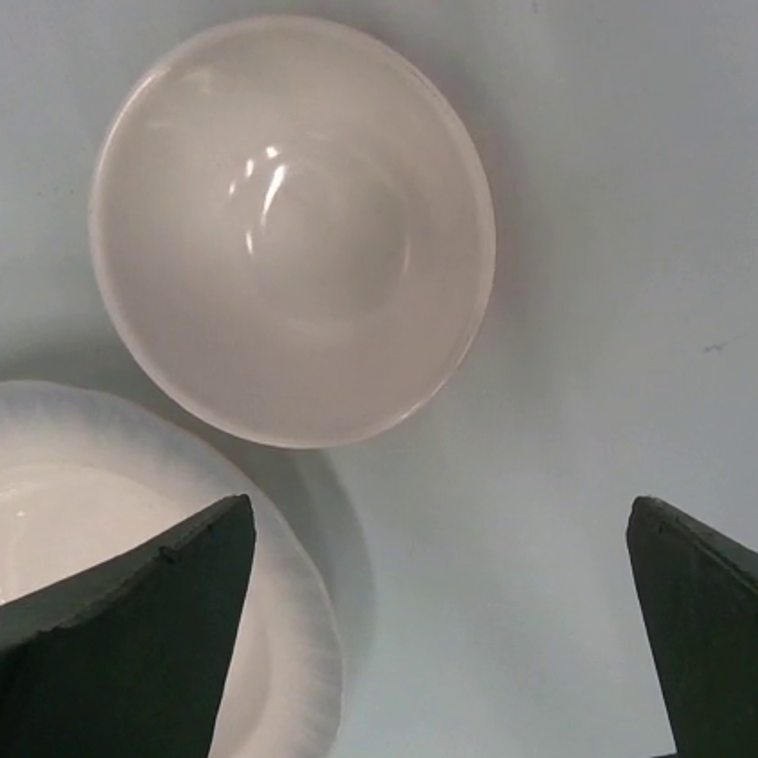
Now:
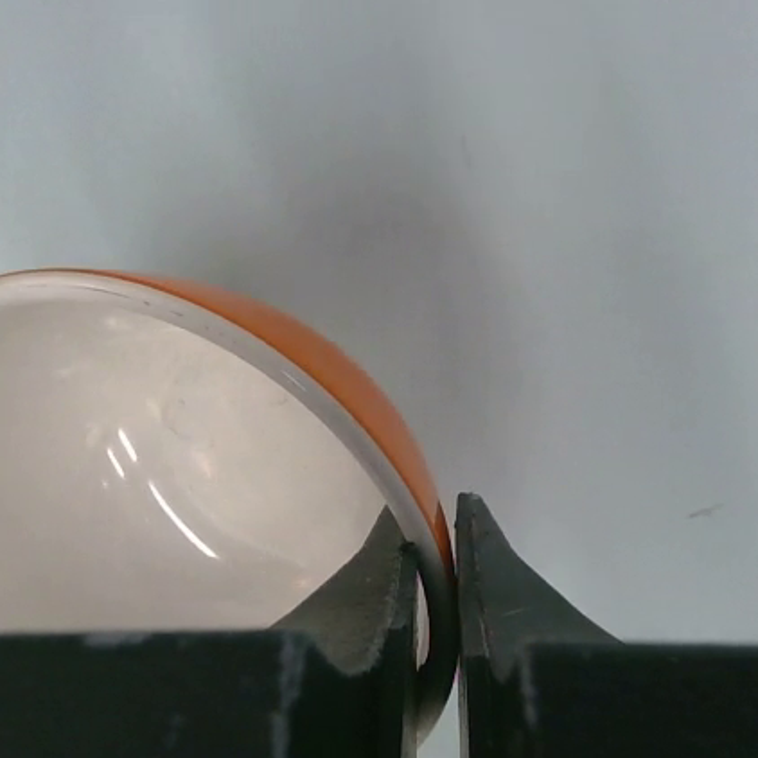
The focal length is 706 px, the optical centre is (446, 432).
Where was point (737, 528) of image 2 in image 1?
[745, 363]
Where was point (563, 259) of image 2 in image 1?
[616, 108]
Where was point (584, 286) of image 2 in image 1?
[633, 135]
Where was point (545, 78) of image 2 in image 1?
out of view
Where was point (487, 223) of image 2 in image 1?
[549, 69]
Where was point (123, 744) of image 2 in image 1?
on the gripper
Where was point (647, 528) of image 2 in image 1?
[668, 361]
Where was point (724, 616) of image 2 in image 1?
[726, 441]
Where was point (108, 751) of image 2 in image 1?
on the gripper
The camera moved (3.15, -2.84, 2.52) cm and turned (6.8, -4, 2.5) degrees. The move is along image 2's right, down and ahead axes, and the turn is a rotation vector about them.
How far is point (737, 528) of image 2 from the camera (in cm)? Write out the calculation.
Same point in image 1: (745, 363)
Lens distortion: small
With the camera's turn undone = (745, 363) rotated by (-6.8, 4, -2.5) degrees = (802, 432)
Parallax in y = 432 − 528 = -96 px
Pixels from centre = 432 − 432 = 0 px
Depth = (focal length × move down − pixels from centre × move ahead) / parallax = (706 × (-2.84) − 0 × 2.52) / (-96) = (-2005.04 − 0) / (-96) = -2005.04 / (-96) = 20.9 cm
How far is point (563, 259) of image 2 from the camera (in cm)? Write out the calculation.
Same point in image 1: (616, 108)
Lens distortion: small
With the camera's turn undone = (616, 108) rotated by (-6.8, 4, -2.5) degrees = (648, 192)
Parallax in x = 648 − 563 = 85 px
Pixels from centre = 648 − 446 = 202 px
Depth = (focal length × move right − pixels from centre × move ahead) / parallax = (706 × 3.15 − 202 × 2.52) / 85 = (2223.9 − 509.04) / 85 = 1714.86 / 85 = 20.2 cm
